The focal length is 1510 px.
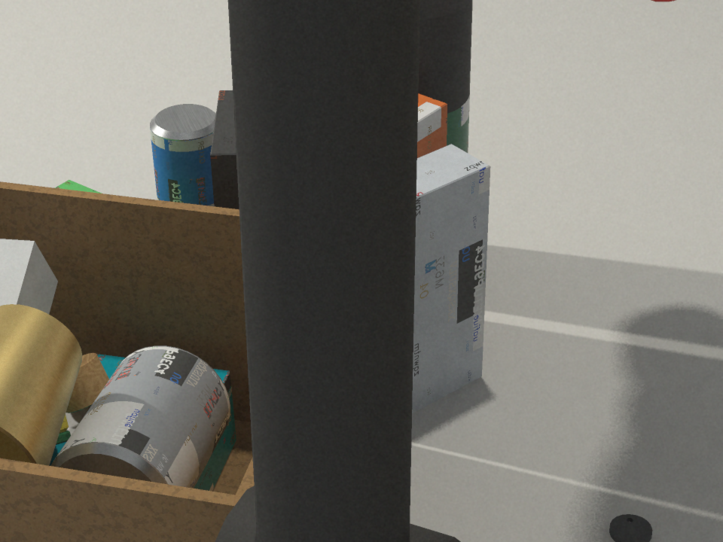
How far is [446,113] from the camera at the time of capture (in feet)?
3.38

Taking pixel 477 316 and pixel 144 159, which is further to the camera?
pixel 144 159

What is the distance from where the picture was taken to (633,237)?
1.23m

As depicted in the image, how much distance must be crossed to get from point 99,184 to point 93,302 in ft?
1.04

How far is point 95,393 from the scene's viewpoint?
0.94 m

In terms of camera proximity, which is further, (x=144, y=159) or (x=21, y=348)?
(x=144, y=159)

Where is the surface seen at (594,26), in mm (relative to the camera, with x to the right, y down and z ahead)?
(242, -253, 1563)

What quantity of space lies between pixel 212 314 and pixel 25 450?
0.25 meters

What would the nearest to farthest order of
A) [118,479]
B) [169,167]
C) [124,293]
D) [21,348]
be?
[118,479] → [21,348] → [124,293] → [169,167]

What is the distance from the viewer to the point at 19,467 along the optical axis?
0.75m

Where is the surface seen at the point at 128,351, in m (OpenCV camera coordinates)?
(-0.159, 0.055, 1.026)

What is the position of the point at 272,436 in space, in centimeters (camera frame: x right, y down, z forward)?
(-3.4, 6.4, 58.1)

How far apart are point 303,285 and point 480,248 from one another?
0.49 m

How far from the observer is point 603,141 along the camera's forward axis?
136.2cm

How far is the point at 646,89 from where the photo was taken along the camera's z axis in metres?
1.45

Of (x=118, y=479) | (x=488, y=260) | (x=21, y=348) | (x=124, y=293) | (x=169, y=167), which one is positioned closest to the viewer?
(x=118, y=479)

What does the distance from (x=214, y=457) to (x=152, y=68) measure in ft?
2.04

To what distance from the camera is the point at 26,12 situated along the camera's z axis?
1.61m

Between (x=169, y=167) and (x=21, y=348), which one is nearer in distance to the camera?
(x=21, y=348)

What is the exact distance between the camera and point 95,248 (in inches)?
38.70

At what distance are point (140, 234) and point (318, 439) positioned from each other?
1.393 ft

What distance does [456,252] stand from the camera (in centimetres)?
99.8

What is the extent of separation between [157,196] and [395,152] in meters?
0.66
